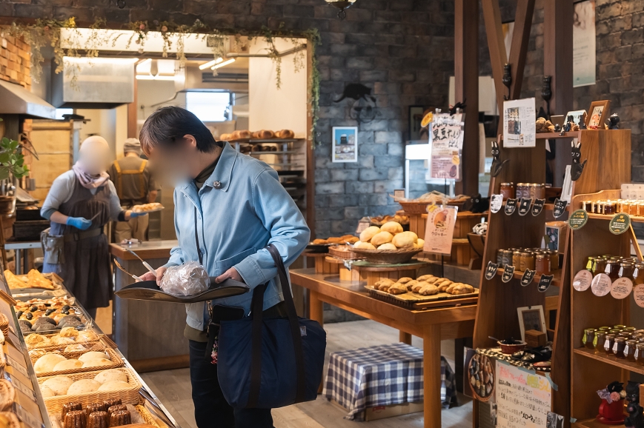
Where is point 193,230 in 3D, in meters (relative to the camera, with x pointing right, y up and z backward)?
(-0.49, -0.06, -2.79)

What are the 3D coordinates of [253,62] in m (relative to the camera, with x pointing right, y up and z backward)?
(-0.96, 2.12, -10.29)

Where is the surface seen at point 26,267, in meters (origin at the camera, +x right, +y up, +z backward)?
(-3.30, -0.60, -8.04)

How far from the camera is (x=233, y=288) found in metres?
2.41

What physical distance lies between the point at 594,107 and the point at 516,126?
510 millimetres

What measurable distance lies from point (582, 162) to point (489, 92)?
5.45 m

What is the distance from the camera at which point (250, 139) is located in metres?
8.09

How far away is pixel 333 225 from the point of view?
8.09 metres

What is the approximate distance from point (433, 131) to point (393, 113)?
2560 millimetres

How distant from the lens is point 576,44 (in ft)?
24.5

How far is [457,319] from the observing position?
4007 millimetres

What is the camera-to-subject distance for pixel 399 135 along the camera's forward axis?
836 cm

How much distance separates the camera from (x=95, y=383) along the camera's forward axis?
87.6 inches

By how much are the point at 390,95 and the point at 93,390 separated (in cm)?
653

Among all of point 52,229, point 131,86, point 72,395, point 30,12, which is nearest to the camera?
point 72,395

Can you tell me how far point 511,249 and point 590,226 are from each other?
580mm

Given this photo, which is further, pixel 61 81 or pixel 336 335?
pixel 61 81

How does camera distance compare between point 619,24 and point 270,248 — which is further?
point 619,24

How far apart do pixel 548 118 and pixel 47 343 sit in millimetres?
3031

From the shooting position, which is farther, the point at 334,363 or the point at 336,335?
the point at 336,335

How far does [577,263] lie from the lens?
330 cm

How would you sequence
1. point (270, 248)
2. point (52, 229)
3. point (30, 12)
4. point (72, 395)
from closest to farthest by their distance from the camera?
1. point (72, 395)
2. point (270, 248)
3. point (52, 229)
4. point (30, 12)

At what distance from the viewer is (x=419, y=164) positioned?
8.57 meters
